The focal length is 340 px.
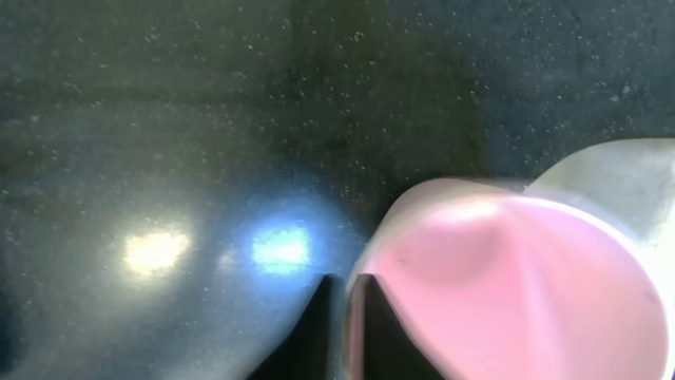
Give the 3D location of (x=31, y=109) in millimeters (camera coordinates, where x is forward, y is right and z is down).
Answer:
(123, -109, -30)

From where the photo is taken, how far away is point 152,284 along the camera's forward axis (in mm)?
149

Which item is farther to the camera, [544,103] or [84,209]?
[544,103]

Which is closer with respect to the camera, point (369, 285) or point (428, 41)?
point (369, 285)

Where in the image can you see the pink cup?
[506,285]

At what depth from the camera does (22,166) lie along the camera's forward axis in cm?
12.7

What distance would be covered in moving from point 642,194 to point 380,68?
0.175 m

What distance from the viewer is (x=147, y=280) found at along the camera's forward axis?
14.8 cm

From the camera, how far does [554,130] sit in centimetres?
17.8

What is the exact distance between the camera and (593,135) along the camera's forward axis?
18.5 cm

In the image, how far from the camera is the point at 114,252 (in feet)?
0.467

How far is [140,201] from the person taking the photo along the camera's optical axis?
0.456 feet

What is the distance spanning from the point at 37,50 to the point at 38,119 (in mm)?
24

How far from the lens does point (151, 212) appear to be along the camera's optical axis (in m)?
0.141

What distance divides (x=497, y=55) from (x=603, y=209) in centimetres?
11.2

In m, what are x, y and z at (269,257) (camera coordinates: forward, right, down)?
(0.158, -0.029, 0.031)

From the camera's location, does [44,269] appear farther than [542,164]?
No

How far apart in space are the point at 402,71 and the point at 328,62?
0.034 meters
